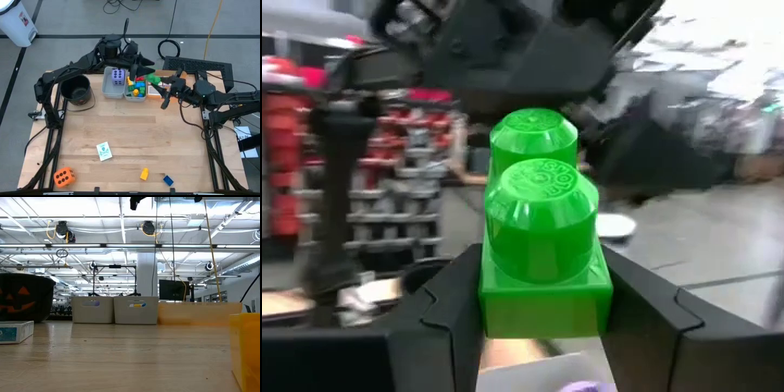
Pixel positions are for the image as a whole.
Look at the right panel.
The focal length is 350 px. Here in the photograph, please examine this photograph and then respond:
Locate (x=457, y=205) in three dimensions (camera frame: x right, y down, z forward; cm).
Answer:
(-76.6, 10.7, 402.8)

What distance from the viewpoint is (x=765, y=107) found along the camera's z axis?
4.781m

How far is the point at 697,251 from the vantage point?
3532 mm

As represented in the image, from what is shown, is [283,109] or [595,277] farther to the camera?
[283,109]

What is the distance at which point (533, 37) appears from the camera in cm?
12.6

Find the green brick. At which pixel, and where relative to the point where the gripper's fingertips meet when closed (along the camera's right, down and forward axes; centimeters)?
(543, 256), offset (0.0, -0.6, -3.2)

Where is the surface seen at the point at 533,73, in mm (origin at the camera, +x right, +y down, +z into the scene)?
(4, -45, 130)

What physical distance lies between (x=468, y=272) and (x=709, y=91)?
5.703 m

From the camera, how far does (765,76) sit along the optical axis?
4693 millimetres

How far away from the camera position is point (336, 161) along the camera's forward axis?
48.4 centimetres

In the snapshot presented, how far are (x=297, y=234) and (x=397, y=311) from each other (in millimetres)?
2866

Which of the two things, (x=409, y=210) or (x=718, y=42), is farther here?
(x=718, y=42)

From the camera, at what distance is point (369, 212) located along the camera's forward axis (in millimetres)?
2117

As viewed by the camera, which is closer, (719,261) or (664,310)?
(664,310)

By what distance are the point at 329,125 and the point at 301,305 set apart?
15.85 inches

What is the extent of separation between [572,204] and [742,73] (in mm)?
5755

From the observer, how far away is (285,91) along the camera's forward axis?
6.876 ft

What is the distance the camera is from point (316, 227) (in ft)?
1.727
